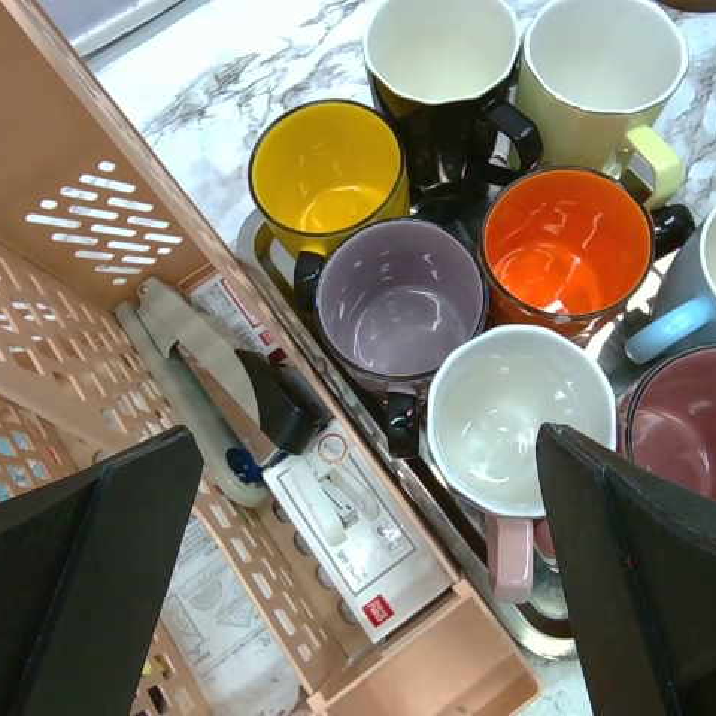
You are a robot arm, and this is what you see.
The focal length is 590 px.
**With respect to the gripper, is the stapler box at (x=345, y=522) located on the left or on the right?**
left

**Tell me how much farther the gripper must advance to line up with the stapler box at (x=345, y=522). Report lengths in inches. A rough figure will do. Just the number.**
2

